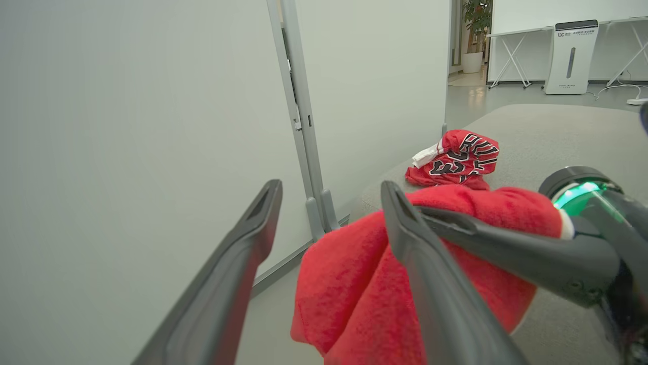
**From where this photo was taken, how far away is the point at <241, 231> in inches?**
The depth of the point at <241, 231> is 3.0 inches.

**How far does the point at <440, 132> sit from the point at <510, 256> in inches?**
In the real scene, the point at <510, 256> and the point at <440, 132> are separated by 56.1 inches, point to point.

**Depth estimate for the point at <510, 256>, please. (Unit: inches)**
The camera depth at the point at <510, 256> is 3.9 inches.

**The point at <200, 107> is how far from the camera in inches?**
The camera's distance to the point at <200, 107> comes out to 21.7 inches.

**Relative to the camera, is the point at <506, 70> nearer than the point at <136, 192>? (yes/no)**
no

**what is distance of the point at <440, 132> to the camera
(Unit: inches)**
In camera coordinates, the point at <440, 132> has a depth of 54.2 inches.

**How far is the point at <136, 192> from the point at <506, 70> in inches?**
Going straight from the point at <136, 192> to the point at <506, 70> covers 176.1 inches.

